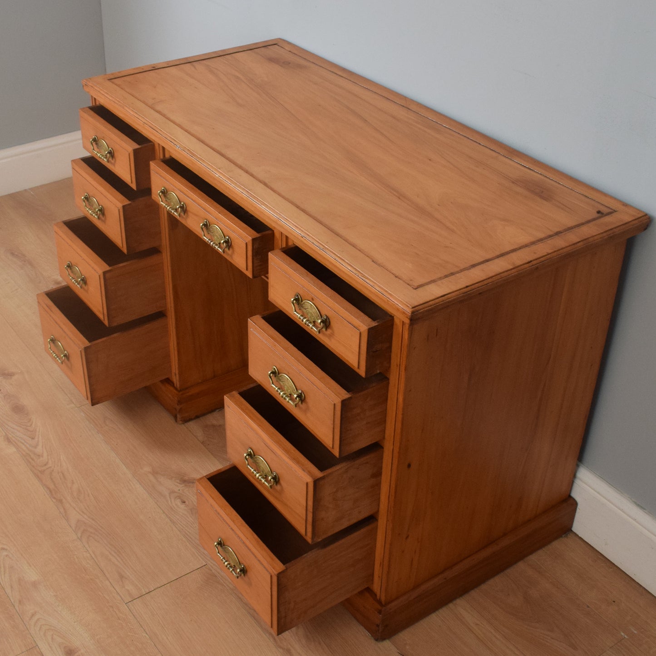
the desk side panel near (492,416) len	2.7 feet
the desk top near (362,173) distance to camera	8.3 feet
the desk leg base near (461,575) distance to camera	8.7 feet
